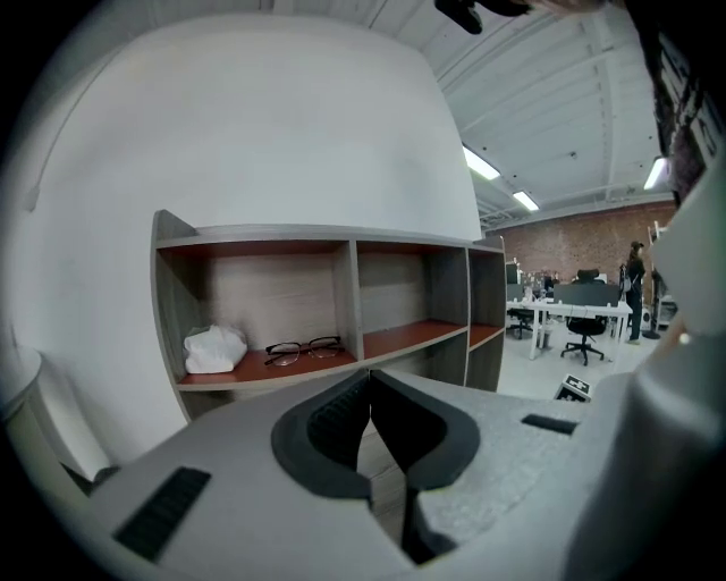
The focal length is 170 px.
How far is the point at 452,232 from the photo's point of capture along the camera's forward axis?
56.8 centimetres

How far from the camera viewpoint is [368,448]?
38.9cm

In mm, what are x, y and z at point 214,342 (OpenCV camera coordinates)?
(-243, 85, 218)

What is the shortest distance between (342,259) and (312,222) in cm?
13.9

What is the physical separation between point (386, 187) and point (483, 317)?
1.910 feet

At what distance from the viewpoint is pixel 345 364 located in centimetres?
27.0

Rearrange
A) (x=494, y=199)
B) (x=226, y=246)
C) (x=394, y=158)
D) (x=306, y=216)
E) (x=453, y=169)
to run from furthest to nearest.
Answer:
(x=494, y=199) → (x=453, y=169) → (x=394, y=158) → (x=306, y=216) → (x=226, y=246)

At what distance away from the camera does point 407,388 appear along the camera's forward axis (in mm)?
81

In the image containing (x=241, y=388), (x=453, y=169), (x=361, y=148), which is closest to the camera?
(x=241, y=388)

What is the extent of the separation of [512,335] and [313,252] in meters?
3.768

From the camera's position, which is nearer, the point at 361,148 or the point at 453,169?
the point at 361,148

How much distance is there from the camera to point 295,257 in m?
0.353

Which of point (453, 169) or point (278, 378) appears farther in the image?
point (453, 169)

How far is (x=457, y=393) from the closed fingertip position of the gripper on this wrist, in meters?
0.054

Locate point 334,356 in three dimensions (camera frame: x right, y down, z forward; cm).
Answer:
(-5.8, 12.3, 29.7)

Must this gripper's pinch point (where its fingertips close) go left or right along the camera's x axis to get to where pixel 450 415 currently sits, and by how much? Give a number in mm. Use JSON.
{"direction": "right", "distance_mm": 26}

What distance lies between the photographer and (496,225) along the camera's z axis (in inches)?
174.62

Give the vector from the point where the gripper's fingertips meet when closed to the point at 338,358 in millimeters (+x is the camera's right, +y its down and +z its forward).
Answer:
(-57, 70, 185)

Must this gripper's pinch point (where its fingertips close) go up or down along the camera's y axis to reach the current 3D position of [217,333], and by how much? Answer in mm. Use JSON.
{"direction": "down", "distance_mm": 22}

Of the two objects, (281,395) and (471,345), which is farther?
(471,345)

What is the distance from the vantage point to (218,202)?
277 mm

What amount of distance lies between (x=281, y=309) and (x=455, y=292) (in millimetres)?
434

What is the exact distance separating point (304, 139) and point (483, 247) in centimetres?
57.7

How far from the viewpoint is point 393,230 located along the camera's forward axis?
1.501 ft

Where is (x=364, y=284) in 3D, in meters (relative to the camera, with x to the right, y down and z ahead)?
(-0.003, -0.013, 0.426)

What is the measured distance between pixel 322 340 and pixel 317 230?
248 millimetres

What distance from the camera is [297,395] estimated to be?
0.075m
